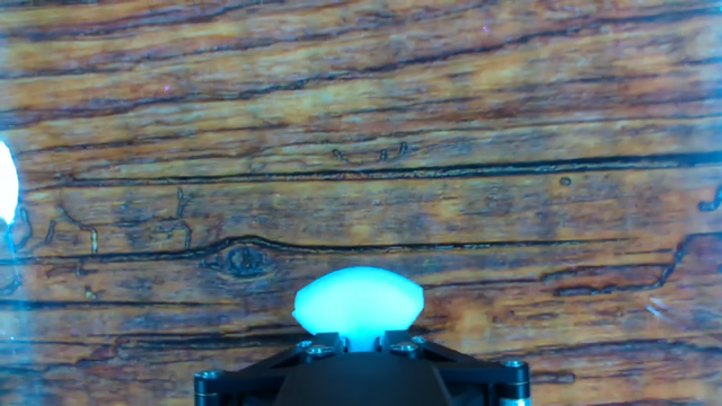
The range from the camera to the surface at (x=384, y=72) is 29.2 centimeters.
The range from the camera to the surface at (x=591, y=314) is 29.0 centimeters.
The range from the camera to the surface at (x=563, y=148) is 28.7 centimeters.
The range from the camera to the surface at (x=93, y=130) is 30.3 centimeters.
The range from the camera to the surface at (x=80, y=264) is 30.6 centimeters.
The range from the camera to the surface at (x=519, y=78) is 28.7 centimeters.
